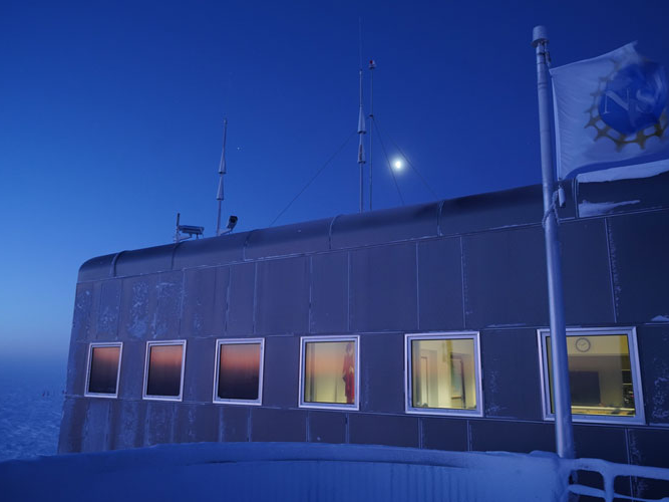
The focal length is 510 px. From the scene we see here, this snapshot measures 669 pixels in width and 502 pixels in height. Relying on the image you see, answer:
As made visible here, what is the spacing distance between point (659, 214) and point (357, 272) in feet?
15.2

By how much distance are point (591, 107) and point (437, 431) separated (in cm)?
495

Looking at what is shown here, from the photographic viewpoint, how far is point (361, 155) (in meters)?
13.5

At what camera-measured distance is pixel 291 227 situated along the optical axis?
10.2 meters

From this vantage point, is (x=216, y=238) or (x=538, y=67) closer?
(x=538, y=67)

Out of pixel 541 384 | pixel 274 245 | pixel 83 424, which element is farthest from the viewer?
pixel 83 424

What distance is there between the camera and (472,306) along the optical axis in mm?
7750

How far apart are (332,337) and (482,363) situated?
2684 millimetres

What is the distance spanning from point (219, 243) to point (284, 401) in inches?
147

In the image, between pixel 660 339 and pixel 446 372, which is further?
pixel 446 372

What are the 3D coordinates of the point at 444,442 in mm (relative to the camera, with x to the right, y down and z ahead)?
(1644, 2845, 7548)

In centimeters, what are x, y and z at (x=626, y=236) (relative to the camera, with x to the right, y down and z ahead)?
(395, -20, 680)

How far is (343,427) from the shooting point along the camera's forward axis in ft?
28.0

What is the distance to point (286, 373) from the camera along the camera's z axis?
9.37 m

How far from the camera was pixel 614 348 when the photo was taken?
6699 millimetres

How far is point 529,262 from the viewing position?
7.41 metres

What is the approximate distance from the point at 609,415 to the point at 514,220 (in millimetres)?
2949

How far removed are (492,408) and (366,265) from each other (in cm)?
311

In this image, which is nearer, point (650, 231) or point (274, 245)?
point (650, 231)

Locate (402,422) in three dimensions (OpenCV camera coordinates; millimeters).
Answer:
(1071, 2682, 7966)

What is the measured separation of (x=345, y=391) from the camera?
8701mm

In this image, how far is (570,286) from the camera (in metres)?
7.04

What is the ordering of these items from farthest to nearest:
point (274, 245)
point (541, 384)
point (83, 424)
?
point (83, 424)
point (274, 245)
point (541, 384)
